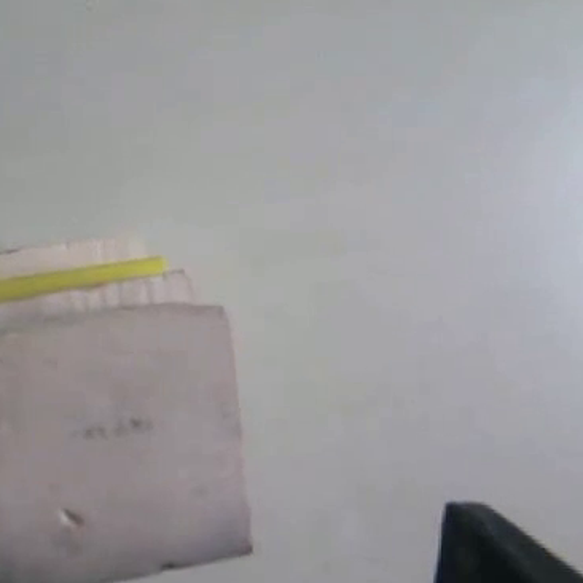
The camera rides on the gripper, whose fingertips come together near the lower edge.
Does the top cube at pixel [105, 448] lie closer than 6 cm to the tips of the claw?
Yes.
